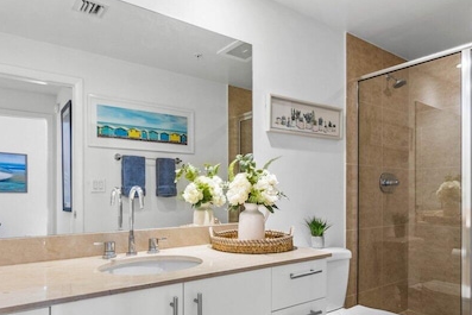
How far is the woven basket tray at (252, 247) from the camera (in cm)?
168.6
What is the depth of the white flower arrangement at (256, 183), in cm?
177.6
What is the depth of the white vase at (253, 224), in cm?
177.7
